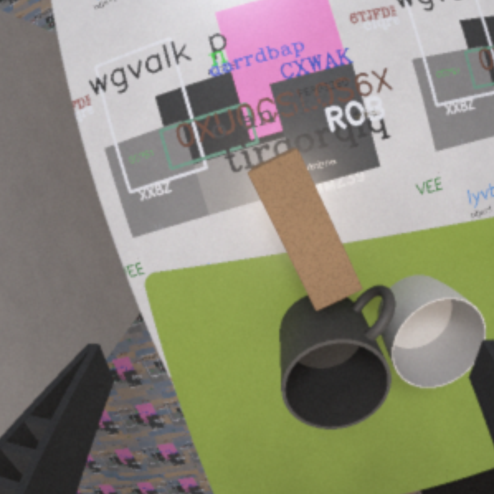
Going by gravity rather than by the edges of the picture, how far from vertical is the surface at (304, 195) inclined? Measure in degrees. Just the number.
90
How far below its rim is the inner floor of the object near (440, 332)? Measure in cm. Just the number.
6.7
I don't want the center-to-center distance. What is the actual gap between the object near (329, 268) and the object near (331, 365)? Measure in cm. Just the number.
1.1
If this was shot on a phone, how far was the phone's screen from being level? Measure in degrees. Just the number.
15
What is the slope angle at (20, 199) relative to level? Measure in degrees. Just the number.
90
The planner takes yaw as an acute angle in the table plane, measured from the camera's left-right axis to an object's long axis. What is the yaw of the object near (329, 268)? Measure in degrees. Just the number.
63
